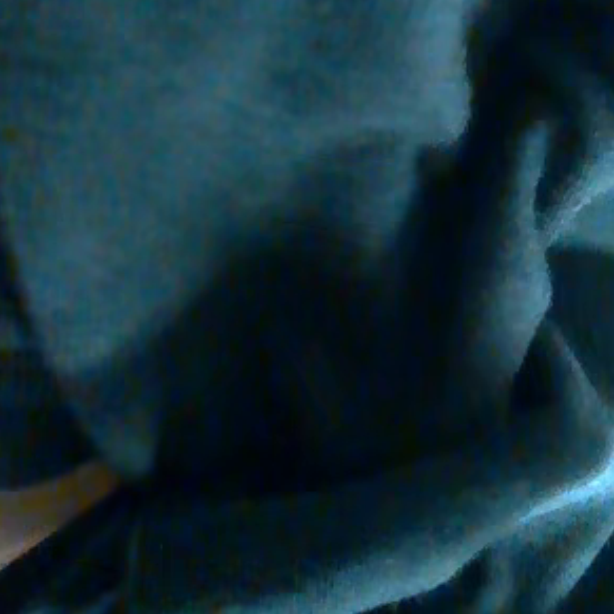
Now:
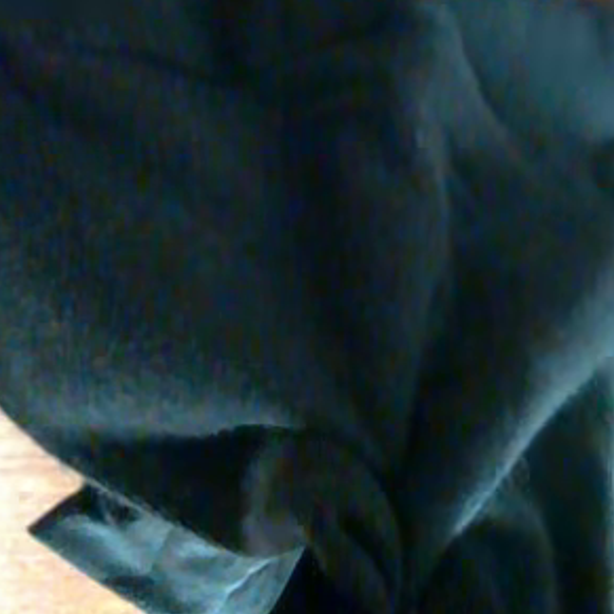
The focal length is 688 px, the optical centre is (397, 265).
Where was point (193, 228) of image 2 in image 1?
out of view
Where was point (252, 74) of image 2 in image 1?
out of view
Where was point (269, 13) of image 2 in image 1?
out of view
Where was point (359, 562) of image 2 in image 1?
on the gripper
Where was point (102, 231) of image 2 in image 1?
out of view
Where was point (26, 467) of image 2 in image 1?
out of view
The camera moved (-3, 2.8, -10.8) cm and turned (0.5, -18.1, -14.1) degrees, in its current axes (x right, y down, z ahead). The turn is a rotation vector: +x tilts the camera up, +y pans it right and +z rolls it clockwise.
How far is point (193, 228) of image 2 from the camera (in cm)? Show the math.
In image 1: out of view, so can't triangulate
Estimated depth ≈ 15.5 cm
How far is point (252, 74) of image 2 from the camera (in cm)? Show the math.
In image 1: out of view, so can't triangulate
Estimated depth ≈ 15.9 cm
